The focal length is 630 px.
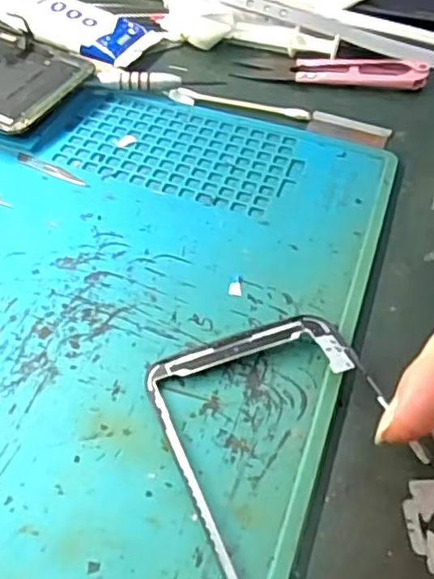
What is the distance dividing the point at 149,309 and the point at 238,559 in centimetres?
9.2

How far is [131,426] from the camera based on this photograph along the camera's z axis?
20.0 centimetres

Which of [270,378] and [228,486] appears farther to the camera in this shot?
[270,378]

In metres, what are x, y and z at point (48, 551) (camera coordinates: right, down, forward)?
(-0.047, 0.073, 0.172)

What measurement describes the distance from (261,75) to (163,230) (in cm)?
13.9

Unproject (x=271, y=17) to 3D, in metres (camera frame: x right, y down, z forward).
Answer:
(0.030, -0.156, 0.364)

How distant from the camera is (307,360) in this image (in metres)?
0.223

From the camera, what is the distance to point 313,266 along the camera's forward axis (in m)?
0.256

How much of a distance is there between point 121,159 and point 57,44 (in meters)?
0.104

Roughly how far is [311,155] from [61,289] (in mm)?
139

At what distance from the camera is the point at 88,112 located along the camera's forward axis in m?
0.314

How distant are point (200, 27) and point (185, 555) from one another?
0.936 feet

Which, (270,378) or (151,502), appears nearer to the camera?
(151,502)

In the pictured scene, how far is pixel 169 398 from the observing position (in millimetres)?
208

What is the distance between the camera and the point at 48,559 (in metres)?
0.171

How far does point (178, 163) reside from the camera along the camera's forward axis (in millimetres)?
294

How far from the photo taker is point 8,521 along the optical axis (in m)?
0.176

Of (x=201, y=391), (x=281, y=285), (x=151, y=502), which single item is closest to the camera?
(x=151, y=502)

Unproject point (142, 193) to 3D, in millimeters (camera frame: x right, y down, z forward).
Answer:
(-34, -42, 277)

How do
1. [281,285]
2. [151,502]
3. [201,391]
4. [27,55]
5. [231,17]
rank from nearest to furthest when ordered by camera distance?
[151,502] < [201,391] < [281,285] < [27,55] < [231,17]

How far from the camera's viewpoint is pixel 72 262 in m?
0.246

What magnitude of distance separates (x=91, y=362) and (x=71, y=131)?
0.455 feet

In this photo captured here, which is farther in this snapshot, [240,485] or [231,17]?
[231,17]
